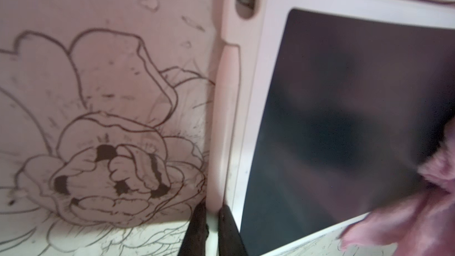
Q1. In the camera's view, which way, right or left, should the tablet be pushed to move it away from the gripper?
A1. Right.

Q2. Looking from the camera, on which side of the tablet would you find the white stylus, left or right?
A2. Left.

